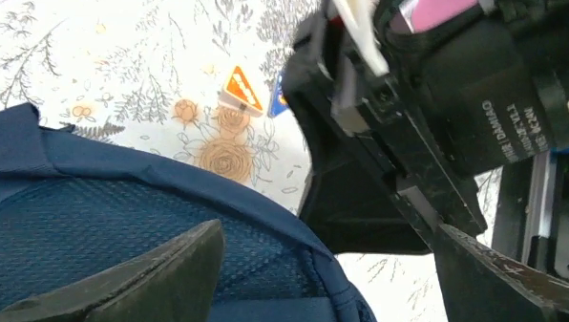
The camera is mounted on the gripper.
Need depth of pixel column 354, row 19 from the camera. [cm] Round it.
about 11 cm
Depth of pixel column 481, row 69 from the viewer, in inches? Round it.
about 5 in
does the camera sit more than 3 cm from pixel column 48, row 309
yes
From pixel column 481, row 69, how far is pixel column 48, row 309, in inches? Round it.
about 5 in
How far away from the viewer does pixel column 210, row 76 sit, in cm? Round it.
about 37 cm
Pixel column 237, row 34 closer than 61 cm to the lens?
yes
